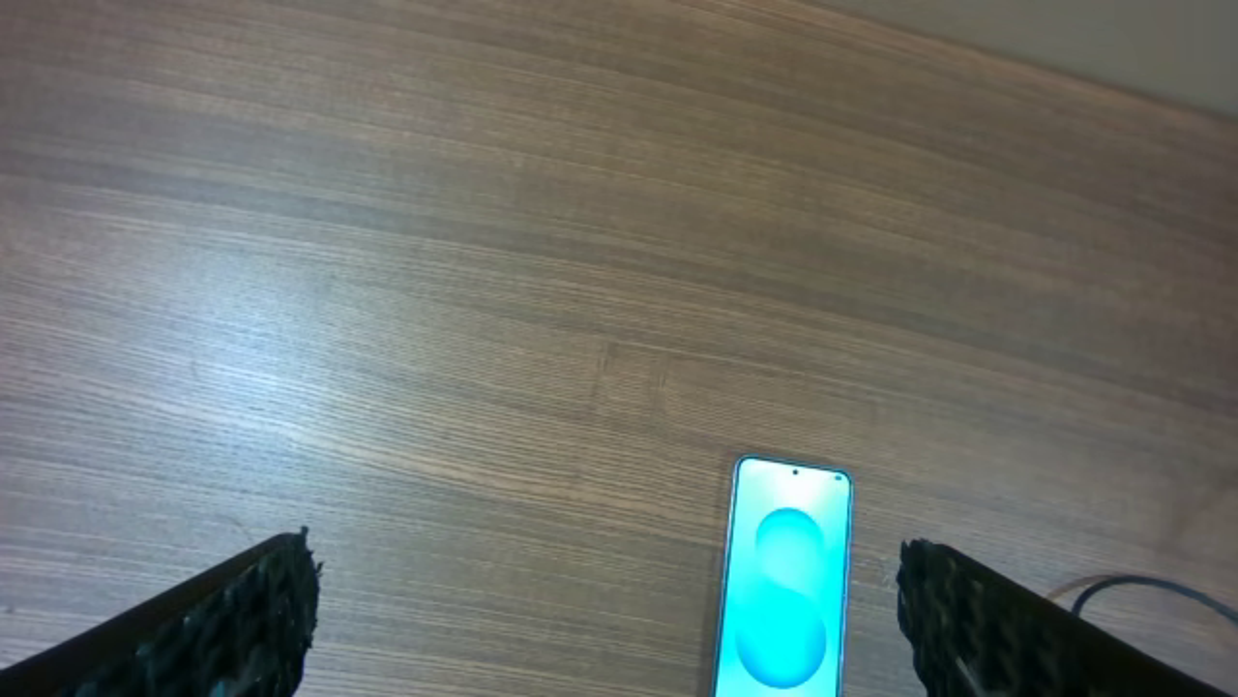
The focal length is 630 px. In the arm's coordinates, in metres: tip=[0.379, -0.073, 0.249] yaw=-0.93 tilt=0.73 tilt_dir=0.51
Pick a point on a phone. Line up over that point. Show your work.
Phone: pixel (788, 535)
Spot straight below the gripper: (561, 535)
Error right in the image: about 0.127 m
Error up in the image: about 0.000 m
Image right, in the arm's axes = (cos(yaw), sin(yaw)) = (cos(-0.93), sin(-0.93)) = (0.598, -0.802)
Image up, in the arm's axes = (-sin(yaw), cos(yaw)) = (0.802, 0.598)
Move = error right * image right + error up * image up = 0.127 * (0.598, -0.802) + 0.000 * (0.802, 0.598) = (0.076, -0.102) m
New position = tip + move = (0.379, -0.073) + (0.076, -0.102) = (0.455, -0.175) m
Distance to move = sqrt(0.076^2 + (-0.102)^2) = 0.127 m
Already lined up (within 0.02 m)? 0.127 >= 0.02, so no
